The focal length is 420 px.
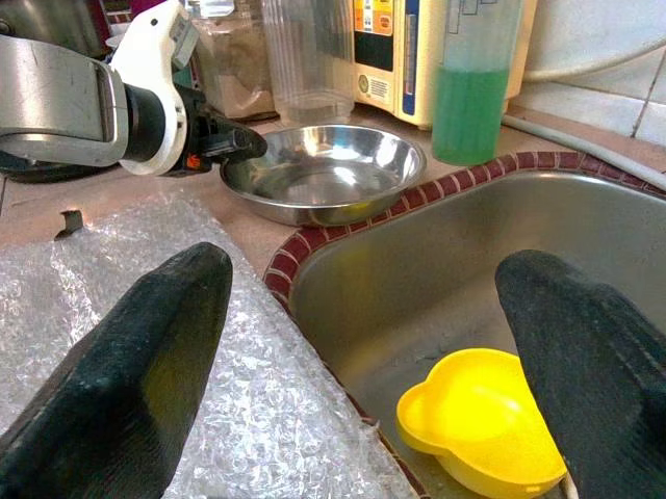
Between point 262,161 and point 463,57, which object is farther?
point 262,161

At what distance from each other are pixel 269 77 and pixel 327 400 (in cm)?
41.2

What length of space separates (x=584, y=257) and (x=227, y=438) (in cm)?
37.4

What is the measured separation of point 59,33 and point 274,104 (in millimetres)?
360

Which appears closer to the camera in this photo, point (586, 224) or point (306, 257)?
point (306, 257)

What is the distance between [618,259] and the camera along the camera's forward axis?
371mm

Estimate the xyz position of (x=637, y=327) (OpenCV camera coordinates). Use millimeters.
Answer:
(47, 13, 64)

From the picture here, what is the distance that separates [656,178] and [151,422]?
0.40 m

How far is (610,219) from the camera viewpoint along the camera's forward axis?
0.37m

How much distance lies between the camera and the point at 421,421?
1.002 feet

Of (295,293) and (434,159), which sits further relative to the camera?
(434,159)

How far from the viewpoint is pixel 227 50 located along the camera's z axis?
0.45m

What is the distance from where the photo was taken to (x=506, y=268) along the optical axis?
9.8 centimetres

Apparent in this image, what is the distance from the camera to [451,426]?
1.026ft

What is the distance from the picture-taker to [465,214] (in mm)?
379

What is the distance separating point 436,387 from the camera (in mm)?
319

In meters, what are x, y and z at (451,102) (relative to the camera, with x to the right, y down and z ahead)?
(0.100, -0.121, 0.355)

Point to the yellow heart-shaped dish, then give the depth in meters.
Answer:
(484, 422), 0.317 meters
